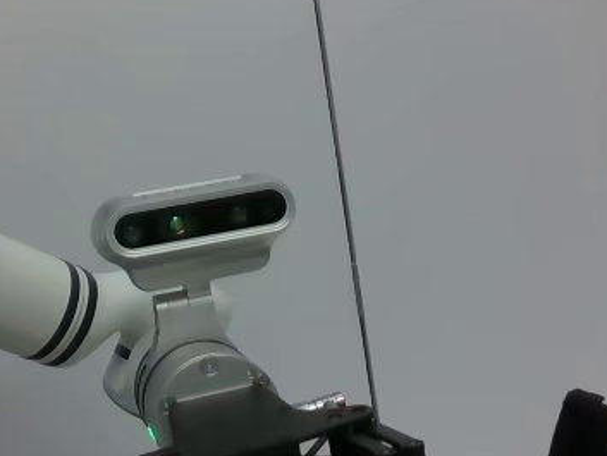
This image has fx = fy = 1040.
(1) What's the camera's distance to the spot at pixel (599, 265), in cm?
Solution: Maybe 87.5 centimeters.
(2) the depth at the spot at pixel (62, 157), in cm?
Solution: Roughly 83.7 centimeters from the viewpoint.
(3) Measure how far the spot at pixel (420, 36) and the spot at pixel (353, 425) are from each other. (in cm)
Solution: Around 46.1 centimeters.
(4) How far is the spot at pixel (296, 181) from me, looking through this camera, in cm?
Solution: Close to 85.2 centimeters.
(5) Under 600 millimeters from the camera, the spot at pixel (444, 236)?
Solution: No
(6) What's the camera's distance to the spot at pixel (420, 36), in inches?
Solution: 33.7 inches from the camera.
